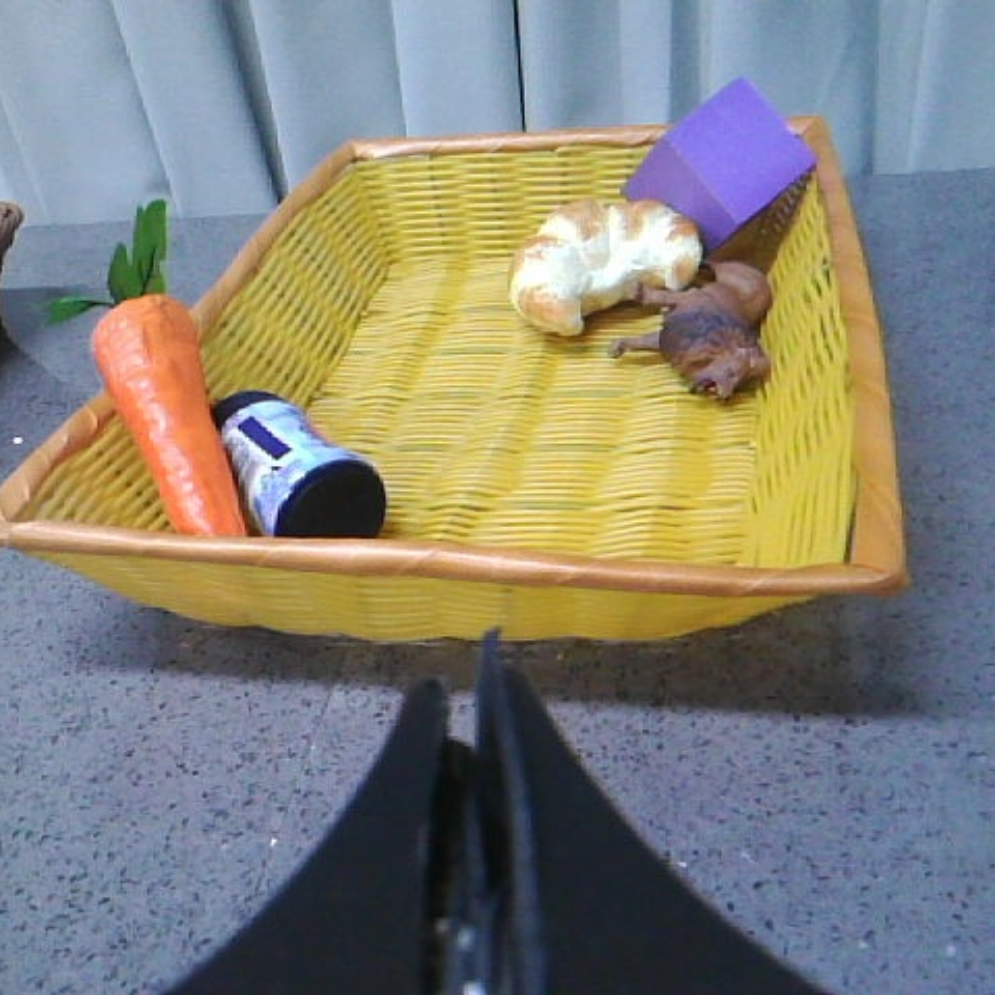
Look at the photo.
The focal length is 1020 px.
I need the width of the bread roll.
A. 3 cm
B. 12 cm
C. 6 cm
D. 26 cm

C

